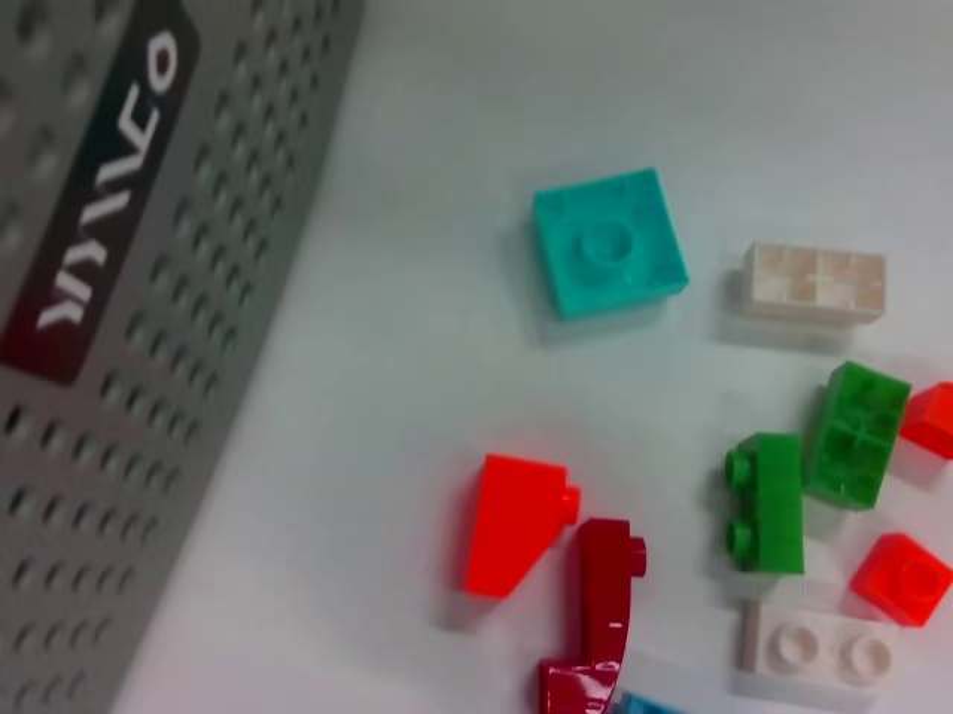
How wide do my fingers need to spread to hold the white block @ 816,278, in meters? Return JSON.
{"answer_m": 0.019}
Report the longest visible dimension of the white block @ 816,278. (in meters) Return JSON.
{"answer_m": 0.033}
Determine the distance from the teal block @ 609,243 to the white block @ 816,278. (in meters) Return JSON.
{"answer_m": 0.050}
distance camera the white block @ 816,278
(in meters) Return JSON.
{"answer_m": 0.219}
